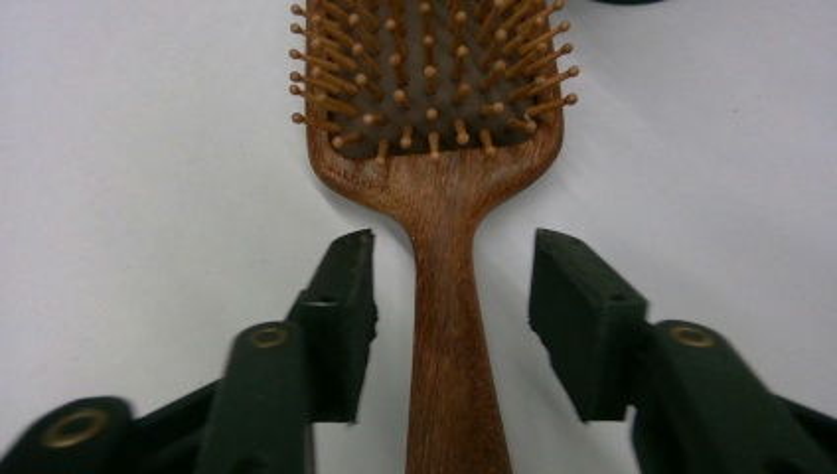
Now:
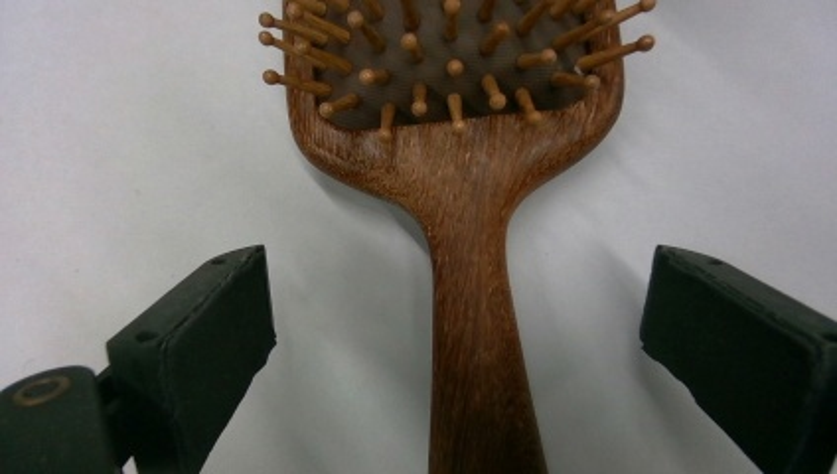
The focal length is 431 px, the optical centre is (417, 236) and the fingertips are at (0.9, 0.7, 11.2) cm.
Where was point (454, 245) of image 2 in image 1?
[432, 246]
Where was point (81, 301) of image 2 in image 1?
[130, 293]
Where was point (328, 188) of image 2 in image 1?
[335, 205]
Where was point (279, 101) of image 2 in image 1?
[299, 136]
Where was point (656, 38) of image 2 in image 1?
[579, 96]
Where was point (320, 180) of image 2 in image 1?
[329, 198]
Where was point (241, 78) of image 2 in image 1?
[269, 118]
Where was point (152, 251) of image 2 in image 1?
[191, 252]
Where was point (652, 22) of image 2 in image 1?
[591, 81]
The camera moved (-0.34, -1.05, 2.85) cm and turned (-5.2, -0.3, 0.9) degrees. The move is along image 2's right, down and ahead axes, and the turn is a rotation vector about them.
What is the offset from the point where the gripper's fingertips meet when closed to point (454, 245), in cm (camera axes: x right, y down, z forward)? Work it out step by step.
Same point in image 1: (432, 246)
Lens distortion: small
Without the rotation = (432, 246) rotated by (5.2, 0.3, -0.9) degrees = (434, 207)
Disparity in y = 207 - 245 = -38 px
Pixels from centre = 207 - 236 = -29 px
Depth = (focal length * move down - pixels from centre * move ahead) / disparity = (431 * (-1.05) - (-29) * 2.85) / (-38) = (-452.55 - (-82.65)) / (-38) = -369.9 / (-38) = 9.7 cm
Right of the camera = (x - centre x) * depth / focal length = (454 - 417) * 9.7 / 431 = 0.8 cm
Down from the camera = (y - centre y) * depth / focal length = (245 - 236) * 9.7 / 431 = 0.2 cm
Offset = (right, down, depth) - fingertips = (0.8, 0.2, 9.7) - (0.9, 0.7, 11.2) = (-0.1, -0.5, -1.5) cm
If I closed now, would that point be between the fingertips? yes
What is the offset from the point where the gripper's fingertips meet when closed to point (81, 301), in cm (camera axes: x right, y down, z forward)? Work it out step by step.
Same point in image 1: (130, 293)
Lens distortion: small
Without the rotation = (130, 293) rotated by (5.2, 0.3, -0.9) degrees = (136, 258)
Disparity in x = 136 - 81 = 55 px
Pixels from centre = 136 - 417 = -281 px
Depth = (focal length * move right - pixels from centre * move ahead) / disparity = (431 * (-0.34) - (-281) * 2.85) / 55 = (-146.54 - (-800.85)) / 55 = 654.31 / 55 = 11.9 cm
Right of the camera = (x - centre x) * depth / focal length = (81 - 417) * 11.9 / 431 = -9.3 cm
Down from the camera = (y - centre y) * depth / focal length = (301 - 236) * 11.9 / 431 = 1.8 cm
Offset = (right, down, depth) - fingertips = (-9.3, 1.8, 11.9) - (0.9, 0.7, 11.2) = (-10.2, 1.1, 0.7) cm
If I closed now, would that point be between the fingertips? no
